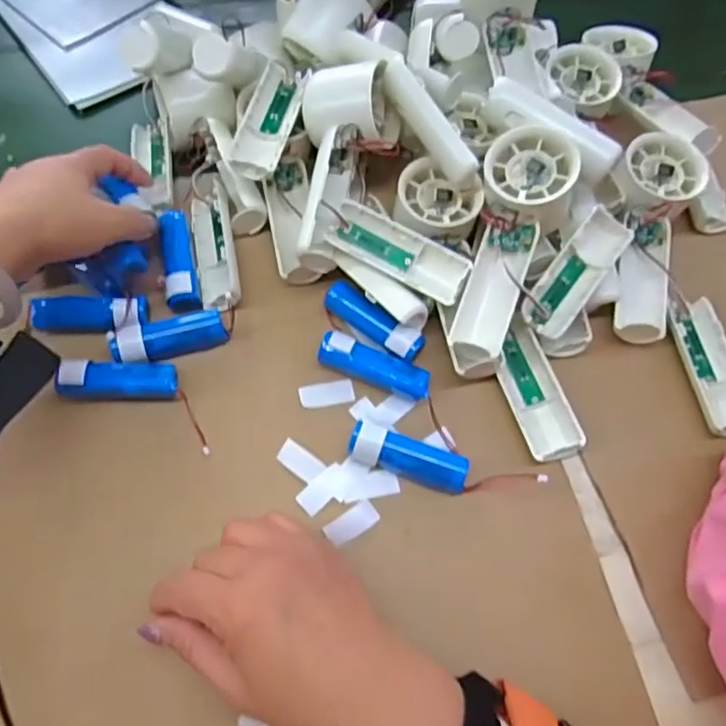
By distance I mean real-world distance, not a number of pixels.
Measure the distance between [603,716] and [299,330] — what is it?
0.950 ft

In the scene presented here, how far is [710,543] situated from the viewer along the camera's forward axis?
0.34 m

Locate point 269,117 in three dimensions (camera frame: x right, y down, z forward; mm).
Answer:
(-65, -171, 441)

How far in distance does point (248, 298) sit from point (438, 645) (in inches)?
10.07

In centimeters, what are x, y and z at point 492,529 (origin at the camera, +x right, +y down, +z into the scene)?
(8.1, 10.4, 40.9)

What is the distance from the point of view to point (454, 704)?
0.30 m

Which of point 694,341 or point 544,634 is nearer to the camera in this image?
point 544,634

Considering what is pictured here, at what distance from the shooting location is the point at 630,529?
397mm

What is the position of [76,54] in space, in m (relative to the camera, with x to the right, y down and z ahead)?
(-0.247, -0.266, 0.536)

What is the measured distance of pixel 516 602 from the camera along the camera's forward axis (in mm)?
396

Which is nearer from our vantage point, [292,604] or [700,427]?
[292,604]

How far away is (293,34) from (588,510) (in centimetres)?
39.2

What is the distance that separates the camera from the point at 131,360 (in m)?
0.40

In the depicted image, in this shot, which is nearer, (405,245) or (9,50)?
(405,245)

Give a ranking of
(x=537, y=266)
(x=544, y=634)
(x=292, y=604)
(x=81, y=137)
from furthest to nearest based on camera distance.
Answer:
1. (x=81, y=137)
2. (x=537, y=266)
3. (x=544, y=634)
4. (x=292, y=604)

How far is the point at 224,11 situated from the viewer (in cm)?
60.2

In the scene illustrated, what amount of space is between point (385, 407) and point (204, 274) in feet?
0.52

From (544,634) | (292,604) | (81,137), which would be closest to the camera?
(292,604)

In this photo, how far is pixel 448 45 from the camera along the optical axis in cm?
46.2

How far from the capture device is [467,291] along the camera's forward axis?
42.6 cm

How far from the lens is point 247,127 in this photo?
0.43 m

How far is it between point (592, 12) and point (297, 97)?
1.335ft

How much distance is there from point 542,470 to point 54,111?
0.47 meters
